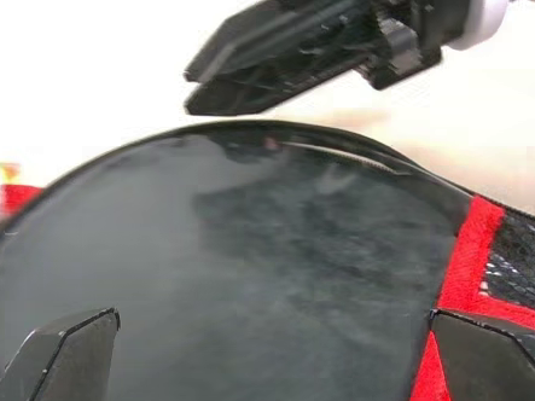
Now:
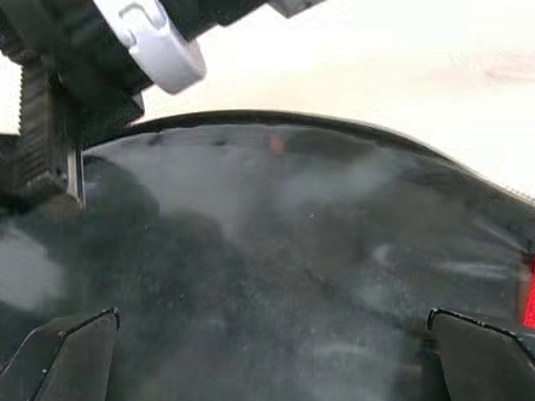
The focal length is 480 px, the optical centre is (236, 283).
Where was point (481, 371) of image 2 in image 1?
on the gripper
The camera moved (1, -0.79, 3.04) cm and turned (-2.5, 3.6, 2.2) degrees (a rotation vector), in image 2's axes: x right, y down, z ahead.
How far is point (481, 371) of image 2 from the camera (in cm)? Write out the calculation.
In image 1: it moves with the camera, so can't triangulate
Depth by eye ≈ 8.3 cm
